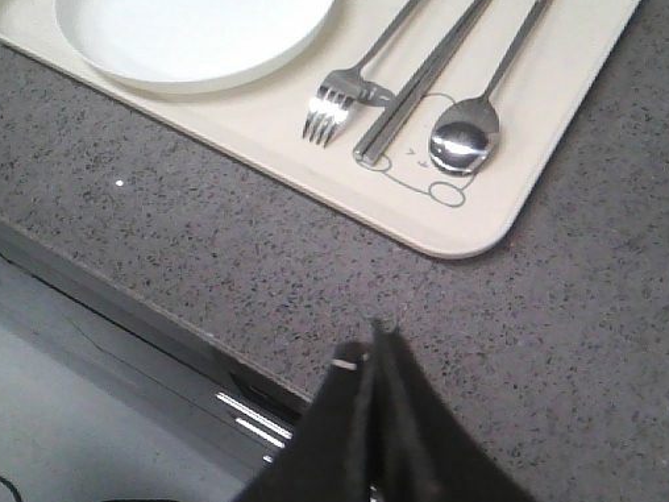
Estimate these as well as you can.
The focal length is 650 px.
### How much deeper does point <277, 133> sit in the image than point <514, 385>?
79 millimeters.

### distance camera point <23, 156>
384 millimeters.

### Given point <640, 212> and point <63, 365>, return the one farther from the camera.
Point <63, 365>.

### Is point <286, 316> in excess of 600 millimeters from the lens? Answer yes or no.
No.

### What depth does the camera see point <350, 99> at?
378 millimeters.

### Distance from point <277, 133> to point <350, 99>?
48 millimeters.

